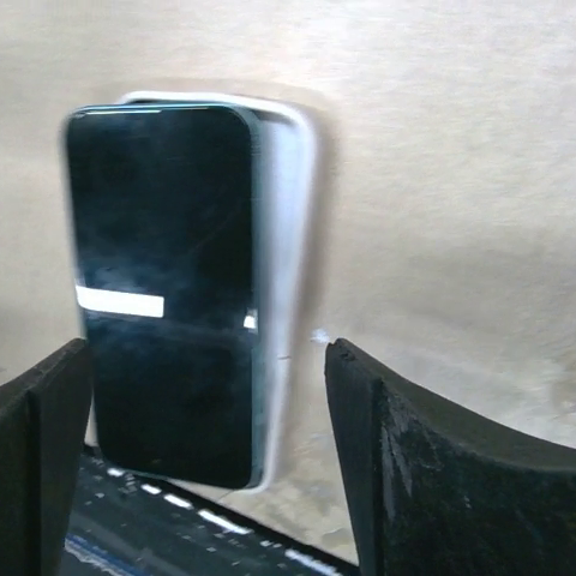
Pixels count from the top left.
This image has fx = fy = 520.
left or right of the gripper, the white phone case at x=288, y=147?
right
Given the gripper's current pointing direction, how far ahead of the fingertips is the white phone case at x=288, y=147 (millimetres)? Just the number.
61
